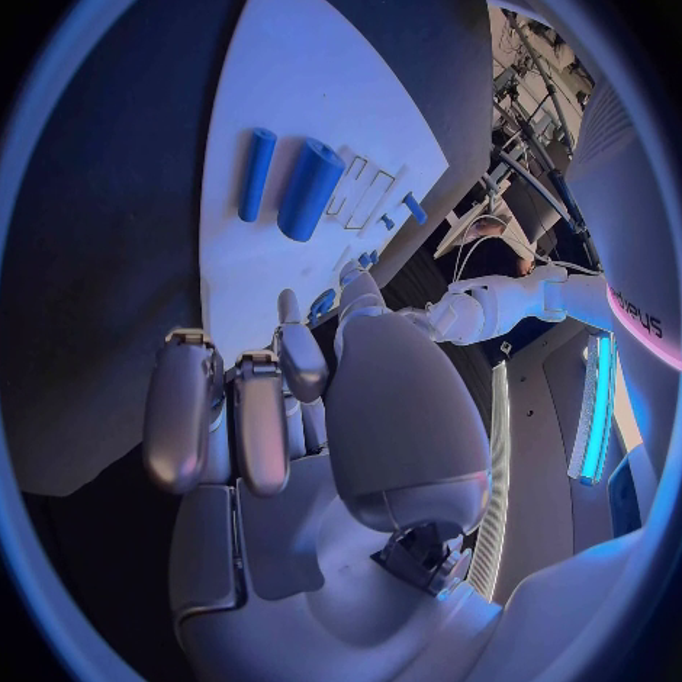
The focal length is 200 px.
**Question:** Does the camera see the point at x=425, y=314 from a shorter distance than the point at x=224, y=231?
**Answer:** No.

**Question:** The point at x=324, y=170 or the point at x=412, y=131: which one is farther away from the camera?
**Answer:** Probably the point at x=412, y=131.

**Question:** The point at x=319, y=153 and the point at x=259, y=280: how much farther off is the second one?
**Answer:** By about 96 mm.

